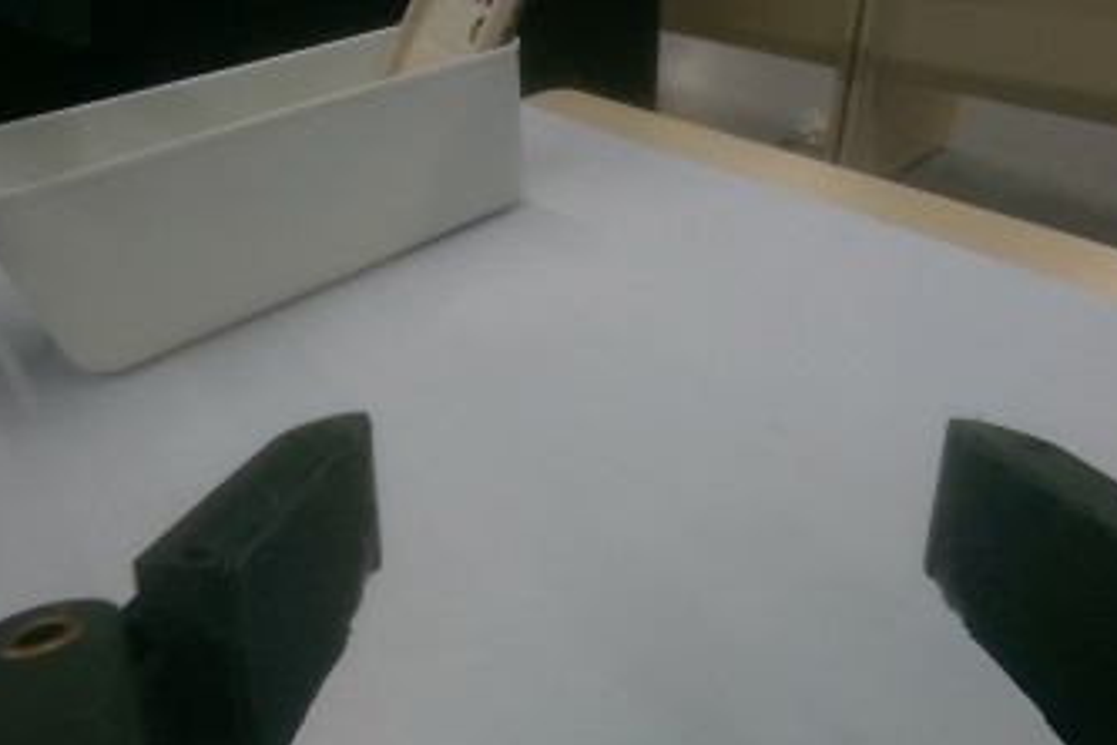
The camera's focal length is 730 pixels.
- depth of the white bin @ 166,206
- ~31.7 cm
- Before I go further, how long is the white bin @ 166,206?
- ~25.4 cm
